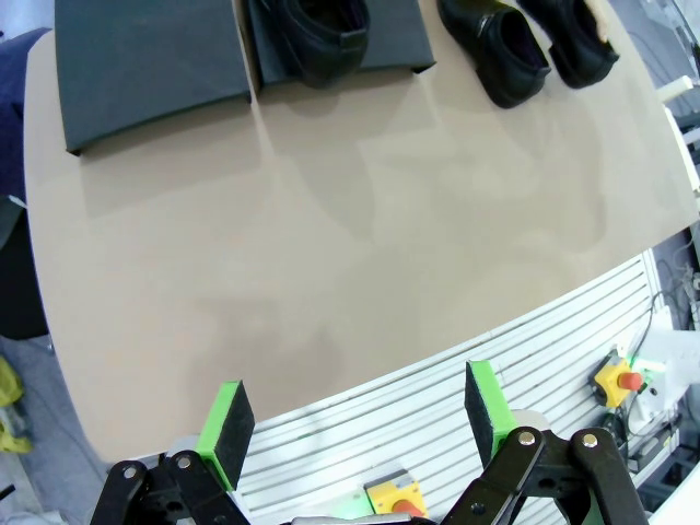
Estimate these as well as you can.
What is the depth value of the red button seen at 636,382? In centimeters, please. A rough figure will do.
I'd say 60 cm.
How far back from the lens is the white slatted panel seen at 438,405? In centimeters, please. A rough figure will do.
61 cm.
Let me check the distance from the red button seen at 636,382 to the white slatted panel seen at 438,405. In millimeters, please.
approx 400 mm
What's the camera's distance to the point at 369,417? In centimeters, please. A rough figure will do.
I'd say 58 cm.
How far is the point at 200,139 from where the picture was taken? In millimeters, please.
Roughly 430 mm.
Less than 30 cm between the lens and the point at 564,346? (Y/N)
N
